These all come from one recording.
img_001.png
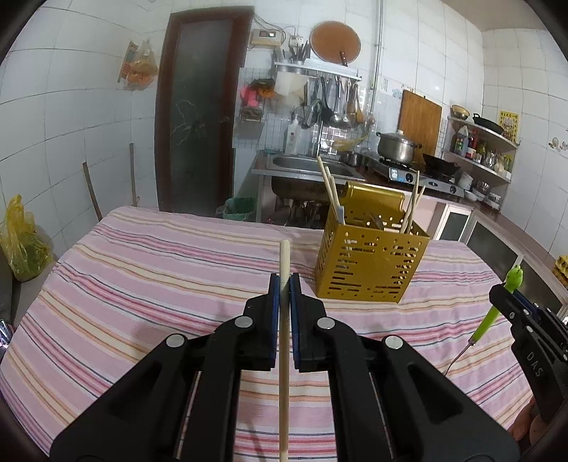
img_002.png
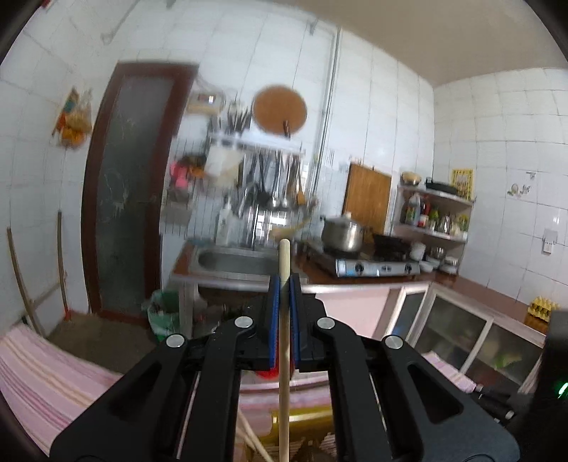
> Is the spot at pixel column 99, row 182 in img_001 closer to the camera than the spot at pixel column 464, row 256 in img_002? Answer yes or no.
Yes
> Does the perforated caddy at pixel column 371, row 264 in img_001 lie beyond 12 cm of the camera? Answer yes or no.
Yes
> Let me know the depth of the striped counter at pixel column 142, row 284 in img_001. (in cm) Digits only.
28.0
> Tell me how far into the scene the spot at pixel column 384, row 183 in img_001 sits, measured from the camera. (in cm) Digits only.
108.6
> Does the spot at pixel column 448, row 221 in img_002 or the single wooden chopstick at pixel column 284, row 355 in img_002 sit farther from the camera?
spot at pixel column 448, row 221 in img_002
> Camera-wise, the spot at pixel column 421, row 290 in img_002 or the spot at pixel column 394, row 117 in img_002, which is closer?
spot at pixel column 421, row 290 in img_002
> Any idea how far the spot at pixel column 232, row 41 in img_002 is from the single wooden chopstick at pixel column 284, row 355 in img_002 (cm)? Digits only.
170.9
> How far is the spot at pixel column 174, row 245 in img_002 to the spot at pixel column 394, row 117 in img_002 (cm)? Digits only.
200.0
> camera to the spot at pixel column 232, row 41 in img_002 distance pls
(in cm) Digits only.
108.8
